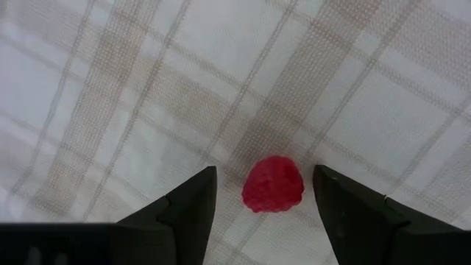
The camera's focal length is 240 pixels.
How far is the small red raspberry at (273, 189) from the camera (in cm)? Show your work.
Real size ~ 2.3 cm
Opposite edges: (273, 155), (273, 212)
Apparent size = 212 - 155 = 57 px
Depth = focal length * real size / apparent size = 240 * 2.3 / 57 = 9.7 cm
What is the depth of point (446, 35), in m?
0.087
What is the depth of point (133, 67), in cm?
10.1
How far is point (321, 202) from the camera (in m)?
0.081
